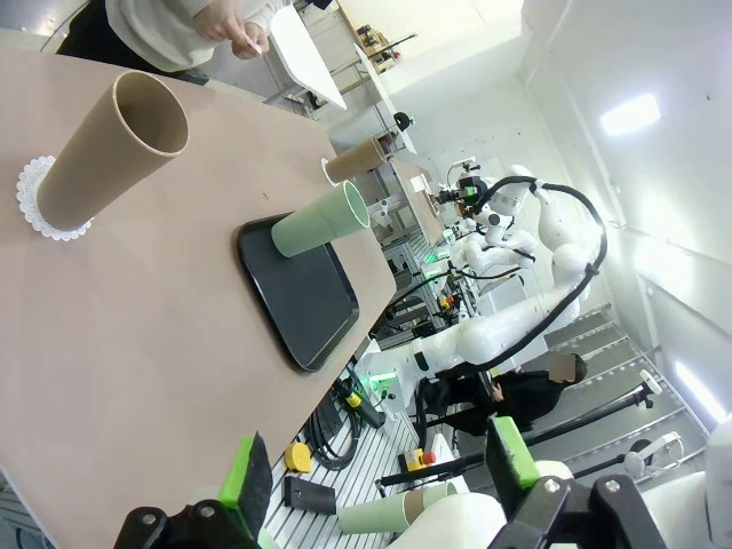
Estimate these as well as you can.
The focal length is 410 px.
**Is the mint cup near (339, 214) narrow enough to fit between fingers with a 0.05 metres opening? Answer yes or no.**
No

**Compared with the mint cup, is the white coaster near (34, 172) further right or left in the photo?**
Left

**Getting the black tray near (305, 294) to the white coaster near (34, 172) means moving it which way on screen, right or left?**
Left

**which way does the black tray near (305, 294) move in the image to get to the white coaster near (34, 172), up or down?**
Up

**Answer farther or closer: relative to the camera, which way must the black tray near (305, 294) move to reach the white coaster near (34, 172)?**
Closer

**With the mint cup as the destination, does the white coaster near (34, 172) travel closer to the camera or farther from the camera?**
Farther

